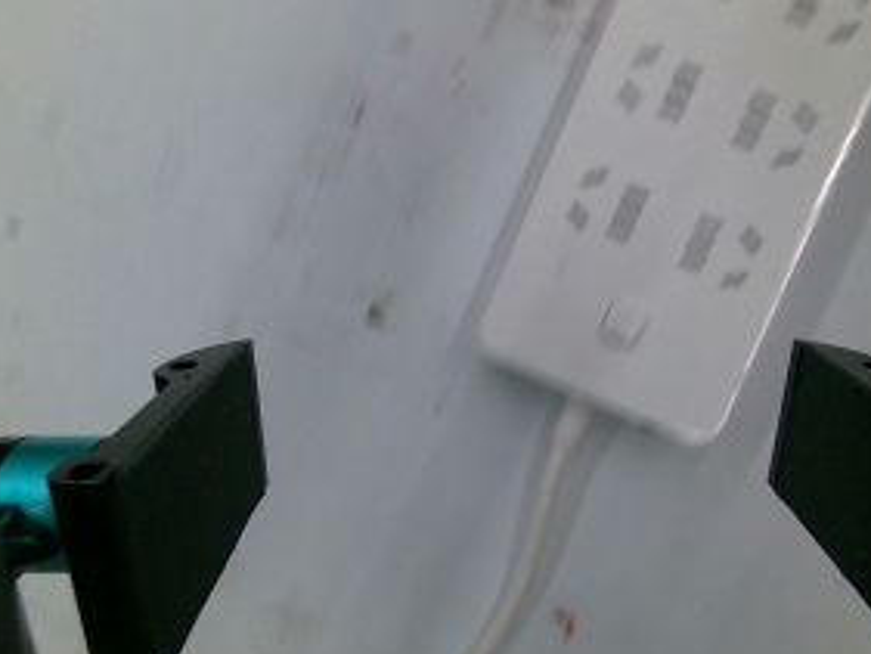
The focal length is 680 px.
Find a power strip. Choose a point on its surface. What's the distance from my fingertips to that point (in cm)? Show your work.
Where the fingertips would meet: at (519, 384), depth ≈ 11.2 cm
Power strip: at (689, 184), depth ≈ 21.6 cm
Forward = object depth − fingertip depth = 21.6 − 11.2 = 10.4 cm
Right of the fingertips ≈ 6.4 cm
Down from the fingertips ≈ -6.2 cm
Distance = √(forward² + right² + down²) = √(10.4² + 6.4² + (-6.2)²) = 13.7 cm
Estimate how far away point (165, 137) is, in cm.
26.3
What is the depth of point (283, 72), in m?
0.257
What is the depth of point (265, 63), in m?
0.258
